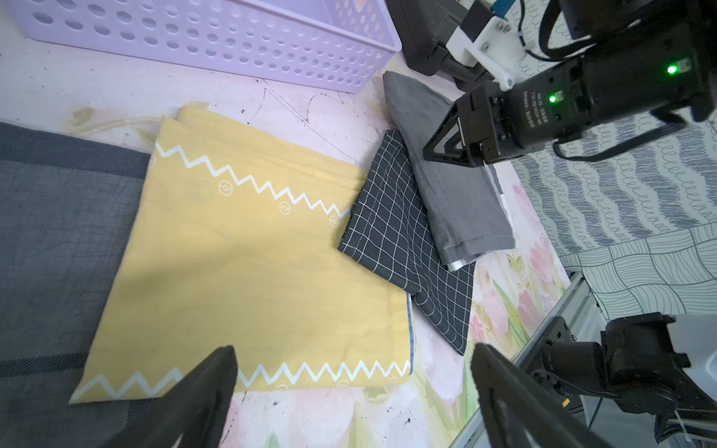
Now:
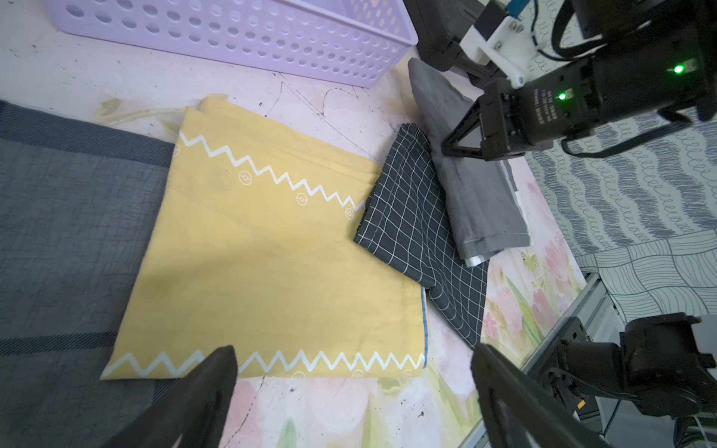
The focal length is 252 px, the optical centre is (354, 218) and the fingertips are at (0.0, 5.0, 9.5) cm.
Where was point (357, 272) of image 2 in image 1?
[342, 280]
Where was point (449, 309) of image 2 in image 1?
[434, 314]
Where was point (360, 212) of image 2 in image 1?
[345, 219]
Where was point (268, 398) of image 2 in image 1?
[250, 413]
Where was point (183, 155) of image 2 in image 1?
[159, 167]
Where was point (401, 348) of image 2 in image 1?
[387, 356]
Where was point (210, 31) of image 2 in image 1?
[189, 38]
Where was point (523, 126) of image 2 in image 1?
[514, 130]
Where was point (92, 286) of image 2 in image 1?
[61, 305]
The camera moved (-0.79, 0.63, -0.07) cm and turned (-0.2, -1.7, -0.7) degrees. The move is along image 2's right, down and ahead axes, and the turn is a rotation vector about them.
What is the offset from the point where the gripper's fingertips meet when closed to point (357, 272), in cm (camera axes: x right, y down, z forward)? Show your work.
Same point in image 1: (342, 280)
Lens distortion: small
Corrected for the turn = (342, 280) rotated by (0.2, 1.7, 0.7) degrees = (349, 279)
Parallax in x = 349 − 357 = -8 px, too small to triangulate
Depth by eye ≈ 23.8 cm
Right of the camera ≈ 0.3 cm
Down from the camera ≈ 4.8 cm
Offset = (right, down, depth) − fingertips = (0.3, 4.8, 23.8) − (0.0, 5.0, 9.5) = (0.3, -0.2, 14.3) cm
Would the fingertips close on that exact spot? no
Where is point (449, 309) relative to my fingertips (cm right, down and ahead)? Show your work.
Same point in image 1: (434, 314)
Lens distortion: small
Corrected for the turn = (434, 314) rotated by (0.2, 1.7, 0.7) degrees = (441, 315)
Parallax in x = 441 − 449 = -8 px, too small to triangulate
Depth by eye ≈ 27.2 cm
Right of the camera ≈ 10.2 cm
Down from the camera ≈ 9.2 cm
Offset = (right, down, depth) − fingertips = (10.2, 9.2, 27.2) − (0.0, 5.0, 9.5) = (10.2, 4.2, 17.7) cm
Would the fingertips close on that exact spot? no
